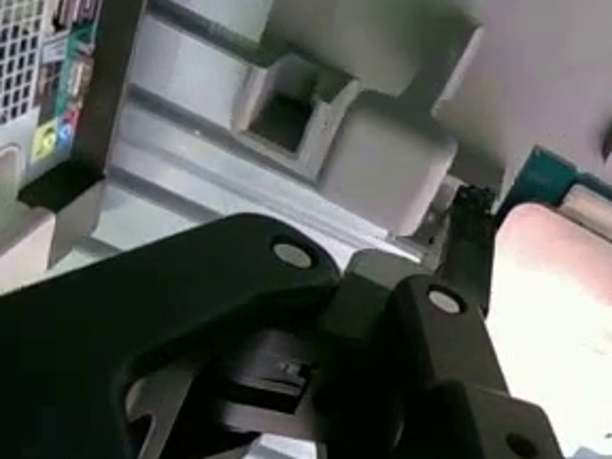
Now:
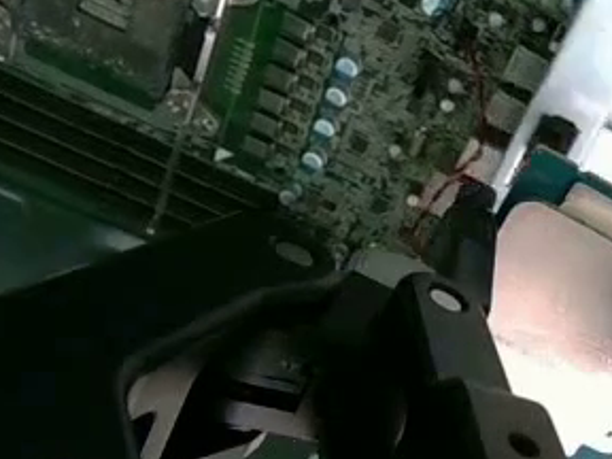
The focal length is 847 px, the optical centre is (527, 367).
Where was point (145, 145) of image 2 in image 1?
out of view
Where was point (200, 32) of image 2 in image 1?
out of view
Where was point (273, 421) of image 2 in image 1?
on the gripper
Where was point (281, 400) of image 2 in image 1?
on the gripper
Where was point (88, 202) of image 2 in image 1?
out of view
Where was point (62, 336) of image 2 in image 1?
on the gripper
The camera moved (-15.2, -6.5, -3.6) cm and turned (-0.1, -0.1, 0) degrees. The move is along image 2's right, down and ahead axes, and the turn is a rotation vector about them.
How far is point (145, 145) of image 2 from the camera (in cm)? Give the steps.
Same point in image 1: out of view, so can't triangulate
Depth by eye: about 34.4 cm
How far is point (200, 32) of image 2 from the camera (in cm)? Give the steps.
Same point in image 1: out of view, so can't triangulate
Depth by eye: about 31.9 cm
